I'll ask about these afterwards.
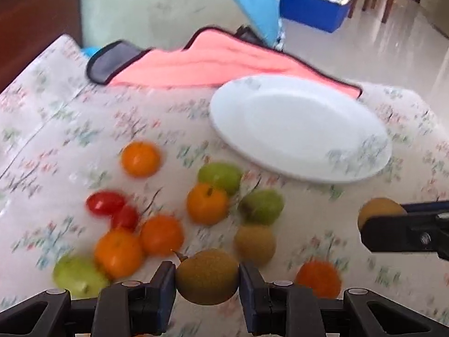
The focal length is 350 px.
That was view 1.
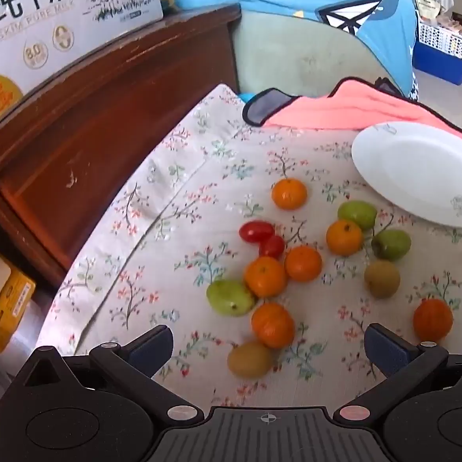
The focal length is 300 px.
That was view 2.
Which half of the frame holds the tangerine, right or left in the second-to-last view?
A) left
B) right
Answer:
A
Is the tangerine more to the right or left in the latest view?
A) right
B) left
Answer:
A
